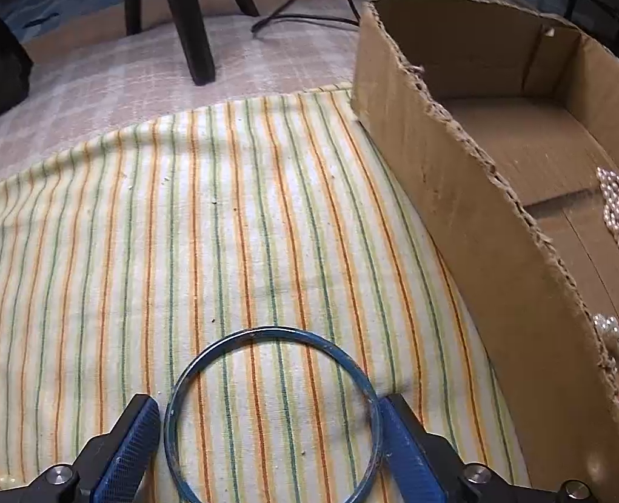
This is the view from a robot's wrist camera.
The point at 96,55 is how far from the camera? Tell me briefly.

Somewhere near 24.1 centimeters.

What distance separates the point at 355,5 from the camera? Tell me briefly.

About 27.5 centimeters from the camera.

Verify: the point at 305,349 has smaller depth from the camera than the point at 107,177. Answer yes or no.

Yes

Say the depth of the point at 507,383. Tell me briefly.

Roughly 10.6 centimeters from the viewpoint.

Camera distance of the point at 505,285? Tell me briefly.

9.2 centimeters or so.

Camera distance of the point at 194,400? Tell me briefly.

Looks like 10.9 centimeters.

